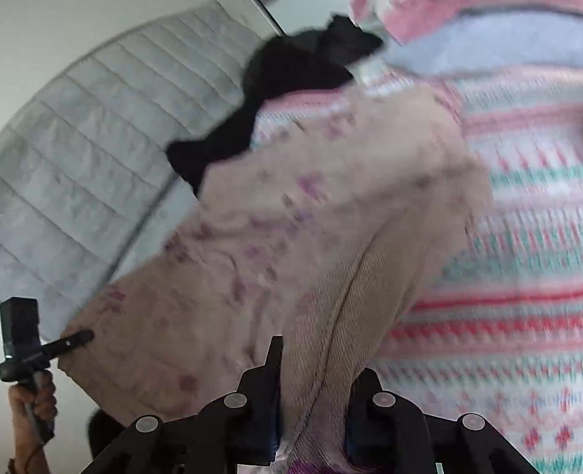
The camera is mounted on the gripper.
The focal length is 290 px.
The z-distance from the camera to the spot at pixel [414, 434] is 6cm.
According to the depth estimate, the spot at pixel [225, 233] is 47cm from the camera.
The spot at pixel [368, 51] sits 84cm from the camera.
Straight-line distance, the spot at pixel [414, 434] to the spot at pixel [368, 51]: 107cm.
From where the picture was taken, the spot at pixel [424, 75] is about 51cm away.
